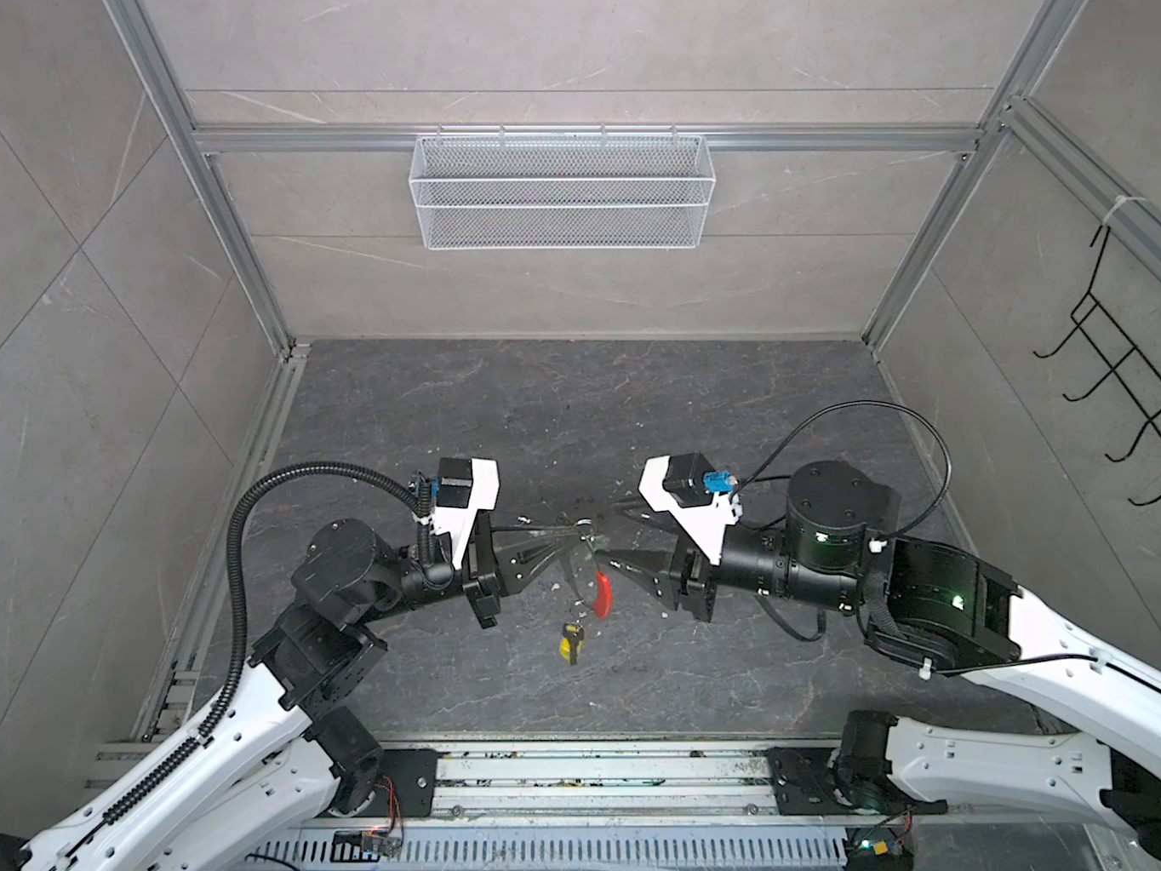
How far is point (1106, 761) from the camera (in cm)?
49.4
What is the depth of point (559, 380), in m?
1.166
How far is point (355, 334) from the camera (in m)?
1.257
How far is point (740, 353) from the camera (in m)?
1.207
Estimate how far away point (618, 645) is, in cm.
86.0
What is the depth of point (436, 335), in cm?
125.5
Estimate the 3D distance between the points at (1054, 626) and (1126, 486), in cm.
44.9
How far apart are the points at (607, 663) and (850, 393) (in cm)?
67.6
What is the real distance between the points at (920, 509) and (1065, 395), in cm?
28.5
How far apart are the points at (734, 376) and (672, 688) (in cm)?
58.1
